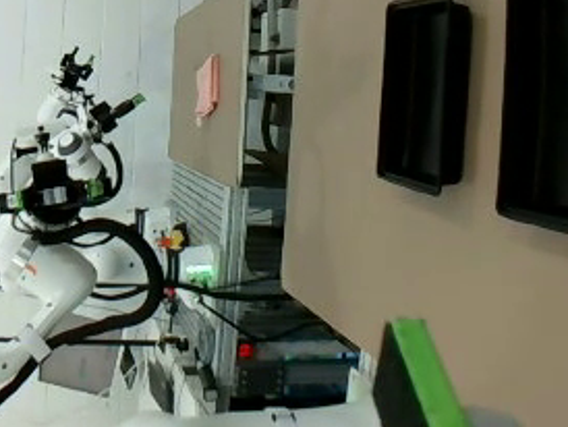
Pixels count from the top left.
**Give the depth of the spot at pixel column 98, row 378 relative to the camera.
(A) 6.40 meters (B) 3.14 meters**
B

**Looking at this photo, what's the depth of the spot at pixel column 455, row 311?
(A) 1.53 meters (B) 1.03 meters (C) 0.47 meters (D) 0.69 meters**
D

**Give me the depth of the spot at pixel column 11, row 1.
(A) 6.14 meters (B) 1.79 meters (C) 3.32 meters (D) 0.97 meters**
C

